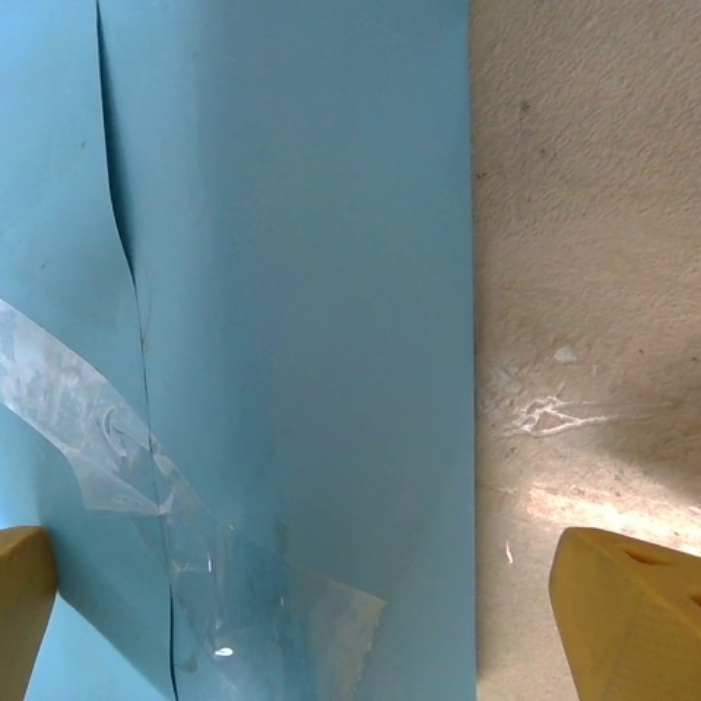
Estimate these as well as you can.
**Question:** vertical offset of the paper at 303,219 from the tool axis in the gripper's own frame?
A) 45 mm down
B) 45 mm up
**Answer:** B)

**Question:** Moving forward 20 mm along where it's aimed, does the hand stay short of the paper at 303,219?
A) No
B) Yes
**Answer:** B)

